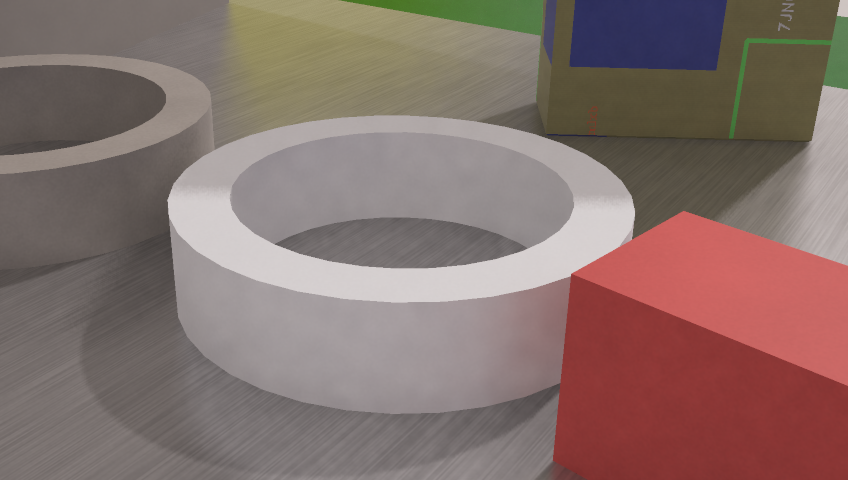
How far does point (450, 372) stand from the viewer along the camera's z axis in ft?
0.622

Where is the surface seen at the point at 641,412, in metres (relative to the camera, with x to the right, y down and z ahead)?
(0.035, 0.028, 0.163)

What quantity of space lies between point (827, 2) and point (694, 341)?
0.660 feet

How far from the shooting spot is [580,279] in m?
0.164

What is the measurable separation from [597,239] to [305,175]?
0.083 metres

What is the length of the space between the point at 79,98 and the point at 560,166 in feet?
0.513

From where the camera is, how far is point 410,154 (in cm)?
26.5

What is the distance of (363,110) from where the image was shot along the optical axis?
13.83 inches

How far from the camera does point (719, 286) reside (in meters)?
0.162

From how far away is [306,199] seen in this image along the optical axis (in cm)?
26.0

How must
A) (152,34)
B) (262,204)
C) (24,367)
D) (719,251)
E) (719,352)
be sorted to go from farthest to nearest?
(152,34) → (262,204) → (24,367) → (719,251) → (719,352)

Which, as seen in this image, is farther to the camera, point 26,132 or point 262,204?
point 26,132

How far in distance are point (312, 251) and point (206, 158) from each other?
0.113ft

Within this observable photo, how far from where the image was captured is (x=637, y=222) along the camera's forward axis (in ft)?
0.897

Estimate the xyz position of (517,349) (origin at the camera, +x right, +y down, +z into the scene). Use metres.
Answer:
(0.018, 0.021, 0.193)

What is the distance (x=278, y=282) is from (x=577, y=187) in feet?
0.257

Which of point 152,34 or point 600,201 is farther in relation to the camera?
point 152,34

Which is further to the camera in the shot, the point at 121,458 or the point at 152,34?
the point at 152,34

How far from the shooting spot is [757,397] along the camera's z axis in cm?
14.8

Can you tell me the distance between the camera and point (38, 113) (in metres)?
0.313

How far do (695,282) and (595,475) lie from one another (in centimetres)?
3.8

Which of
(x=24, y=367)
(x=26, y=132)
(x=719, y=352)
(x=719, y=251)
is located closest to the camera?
(x=719, y=352)

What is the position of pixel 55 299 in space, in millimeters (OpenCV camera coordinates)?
(-82, 13, 228)
